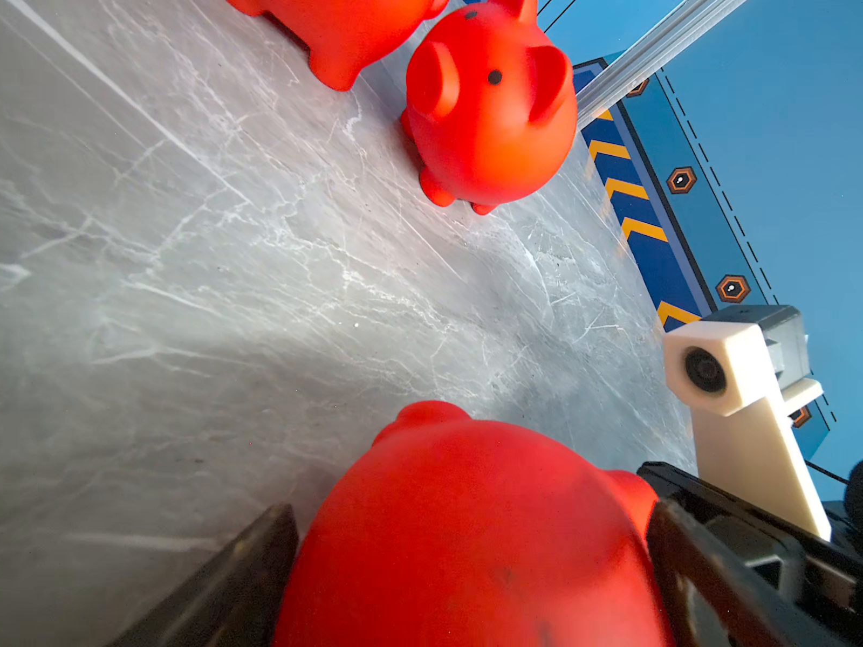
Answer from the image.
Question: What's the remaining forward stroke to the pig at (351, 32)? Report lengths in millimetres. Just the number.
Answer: 164

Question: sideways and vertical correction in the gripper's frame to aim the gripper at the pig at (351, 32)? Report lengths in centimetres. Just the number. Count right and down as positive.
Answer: (-6.3, -12.6)

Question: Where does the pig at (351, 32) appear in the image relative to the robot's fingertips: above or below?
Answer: above

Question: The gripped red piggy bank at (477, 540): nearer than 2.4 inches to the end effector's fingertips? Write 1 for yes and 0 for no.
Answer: 1

